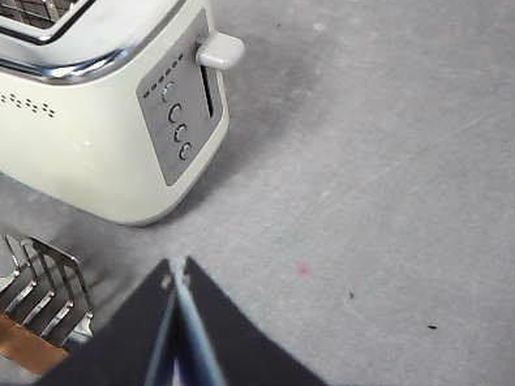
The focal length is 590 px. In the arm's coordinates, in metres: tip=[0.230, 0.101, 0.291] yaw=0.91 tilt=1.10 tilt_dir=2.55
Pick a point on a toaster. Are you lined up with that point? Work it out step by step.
Toaster: at (52, 31)
Going straight down, the gripper lands: below the image
Gap right in the image ≈ -0.088 m
Gap up in the image ≈ 0.231 m
Image right, in the arm's axes = (cos(yaw), sin(yaw)) = (cos(0.91), sin(0.91)) = (0.614, 0.790)
Image up, in the arm's axes = (-sin(yaw), cos(yaw)) = (-0.790, 0.614)
Move = gap right × image right + gap up × image up = -0.088 × (0.614, 0.790) + 0.231 × (-0.790, 0.614) = (-0.237, 0.072) m
Goal = tip + move = (0.230, 0.101) + (-0.237, 0.072) = (-0.007, 0.173) m
Length of the move = √((-0.237)² + 0.072²) = 0.248 m
Lined up (within 0.02 m)? 0.248 ≥ 0.02, so no
